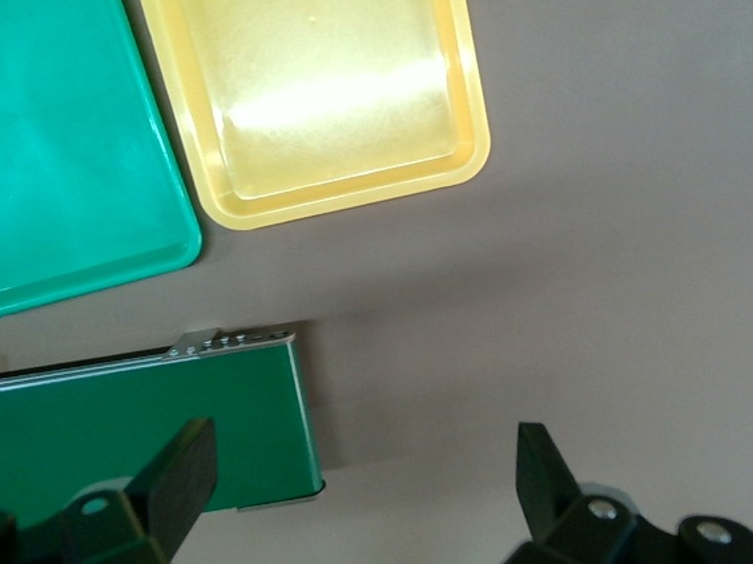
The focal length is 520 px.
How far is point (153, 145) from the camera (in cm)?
46.6
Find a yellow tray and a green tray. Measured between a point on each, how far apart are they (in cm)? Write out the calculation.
Yellow tray: pixel (314, 44), depth ≈ 46.1 cm
Green tray: pixel (84, 208), depth ≈ 47.6 cm
Difference across the image ≈ 26.2 cm
Depth difference = 47.6 - 46.1 = 1.5 cm
Total distance = √(difference across the image² + depth difference²) = √(26.2² + 1.5²) = 26.2 cm
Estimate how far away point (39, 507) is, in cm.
45.6
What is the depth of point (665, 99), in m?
0.489
